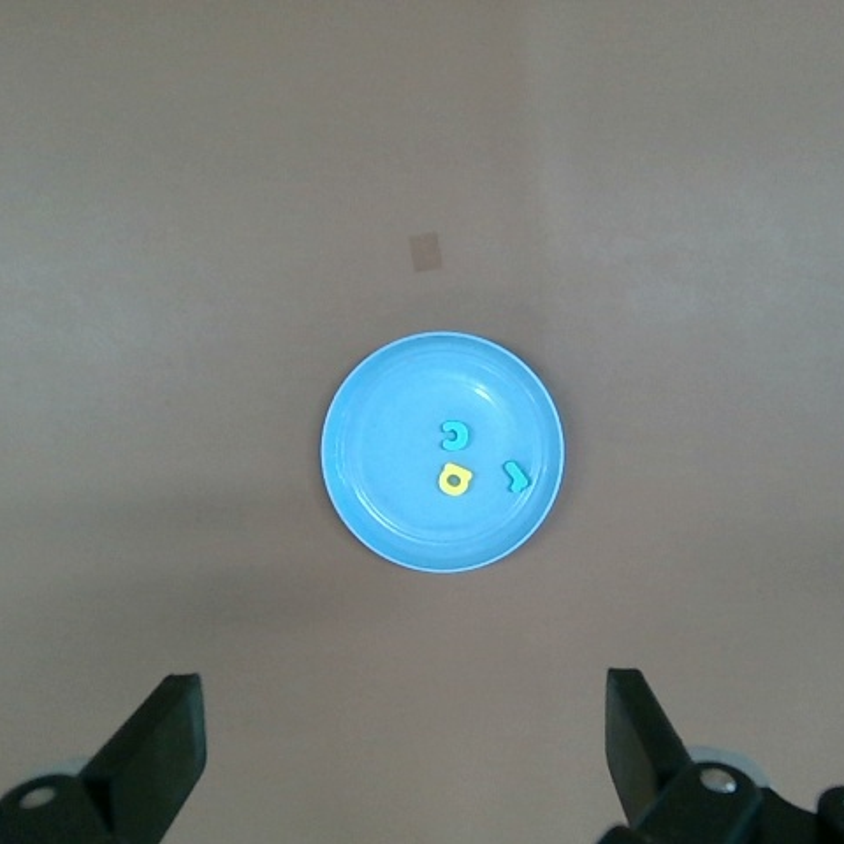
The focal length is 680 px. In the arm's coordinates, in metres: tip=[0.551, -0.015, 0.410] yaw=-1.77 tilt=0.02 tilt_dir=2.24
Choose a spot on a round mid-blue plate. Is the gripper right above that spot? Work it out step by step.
Round mid-blue plate: pixel (440, 435)
Going straight down, the gripper lands at: (447, 452)
Error right in the picture ≈ -0.005 m
Error up in the picture ≈ 0.014 m
Picture right, in the arm's axes = (cos(yaw), sin(yaw)) = (cos(-1.77), sin(-1.77)) = (-0.198, -0.980)
Picture up, in the arm's axes = (-sin(yaw), cos(yaw)) = (0.980, -0.198)
Move = error right · picture right + error up · picture up = -0.005 · (-0.198, -0.980) + 0.014 · (0.980, -0.198) = (0.015, 0.002) m
Target = tip + move = (0.551, -0.015) + (0.015, 0.002) = (0.566, -0.013) m
Length of the move = √(0.015² + 0.002²) = 0.015 m
Lined up (within 0.02 m)? 0.015 < 0.02, so yes
